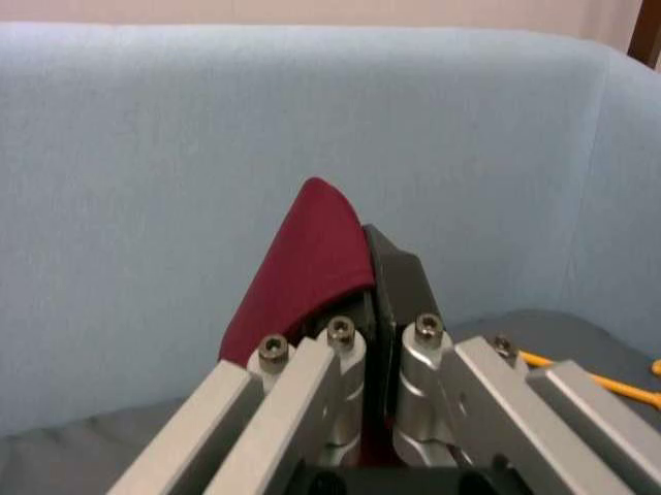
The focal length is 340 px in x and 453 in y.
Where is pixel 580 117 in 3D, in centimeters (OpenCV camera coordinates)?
(43.8, -16.8, 57.5)

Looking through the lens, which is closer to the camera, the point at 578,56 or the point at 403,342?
the point at 403,342

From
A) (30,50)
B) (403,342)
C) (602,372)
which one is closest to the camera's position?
(403,342)

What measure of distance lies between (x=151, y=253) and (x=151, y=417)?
0.18 meters

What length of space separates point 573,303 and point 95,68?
80.7 centimetres

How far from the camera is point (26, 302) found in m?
0.43

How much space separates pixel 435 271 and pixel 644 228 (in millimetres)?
317

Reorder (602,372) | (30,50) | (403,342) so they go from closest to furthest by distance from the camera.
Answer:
(403,342) < (30,50) < (602,372)

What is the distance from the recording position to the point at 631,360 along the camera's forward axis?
50.7cm

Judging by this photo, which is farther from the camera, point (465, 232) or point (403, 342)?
point (465, 232)

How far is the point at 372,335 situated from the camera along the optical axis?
10.1 centimetres

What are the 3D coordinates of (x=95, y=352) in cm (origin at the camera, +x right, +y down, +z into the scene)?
(-32.6, 11.1, 46.8)

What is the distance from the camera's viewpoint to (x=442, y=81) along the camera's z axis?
1.658 feet

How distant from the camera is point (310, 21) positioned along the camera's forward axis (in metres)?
0.55

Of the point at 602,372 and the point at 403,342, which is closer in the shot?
the point at 403,342

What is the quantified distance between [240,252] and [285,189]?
0.306 ft

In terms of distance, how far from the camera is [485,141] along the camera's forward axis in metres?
0.55

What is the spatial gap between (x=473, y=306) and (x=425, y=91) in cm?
31.3

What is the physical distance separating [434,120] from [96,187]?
0.47 meters

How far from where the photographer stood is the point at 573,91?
0.56 m

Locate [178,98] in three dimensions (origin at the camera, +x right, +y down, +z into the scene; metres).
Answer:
(-0.184, -0.137, 0.412)

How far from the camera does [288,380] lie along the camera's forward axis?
7.6cm

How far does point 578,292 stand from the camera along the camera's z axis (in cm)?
61.7
